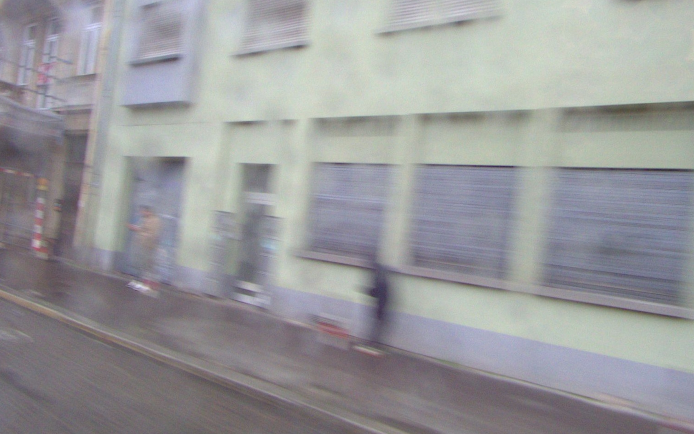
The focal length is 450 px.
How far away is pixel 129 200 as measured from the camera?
11.6m

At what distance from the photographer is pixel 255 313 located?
8256 mm

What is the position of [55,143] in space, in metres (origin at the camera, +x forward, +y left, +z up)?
(13.14, 8.08, 1.94)

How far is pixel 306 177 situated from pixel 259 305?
2.47 meters

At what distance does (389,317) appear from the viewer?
21.2ft

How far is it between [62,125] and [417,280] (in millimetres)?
11177

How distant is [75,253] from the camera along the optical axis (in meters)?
13.0

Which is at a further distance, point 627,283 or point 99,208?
point 99,208

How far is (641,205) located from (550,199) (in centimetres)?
106

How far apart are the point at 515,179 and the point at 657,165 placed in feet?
5.58

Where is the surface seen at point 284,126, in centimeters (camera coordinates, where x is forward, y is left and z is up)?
(886, 119, 164)

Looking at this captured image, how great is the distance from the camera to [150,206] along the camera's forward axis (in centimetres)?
1112

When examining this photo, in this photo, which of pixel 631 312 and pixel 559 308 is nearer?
pixel 631 312

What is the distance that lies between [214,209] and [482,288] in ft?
19.0

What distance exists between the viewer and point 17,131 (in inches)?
488

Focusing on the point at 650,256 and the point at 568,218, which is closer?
the point at 650,256

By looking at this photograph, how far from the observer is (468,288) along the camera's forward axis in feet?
20.9

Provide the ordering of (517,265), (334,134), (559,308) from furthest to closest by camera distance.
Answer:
1. (334,134)
2. (517,265)
3. (559,308)

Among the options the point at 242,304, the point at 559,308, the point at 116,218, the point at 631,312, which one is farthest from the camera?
the point at 116,218

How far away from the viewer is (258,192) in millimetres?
9288

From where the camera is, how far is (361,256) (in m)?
7.66

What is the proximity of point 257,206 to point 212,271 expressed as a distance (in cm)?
158

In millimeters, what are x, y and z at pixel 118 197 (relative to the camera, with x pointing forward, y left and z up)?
(11490, 5611, 446)
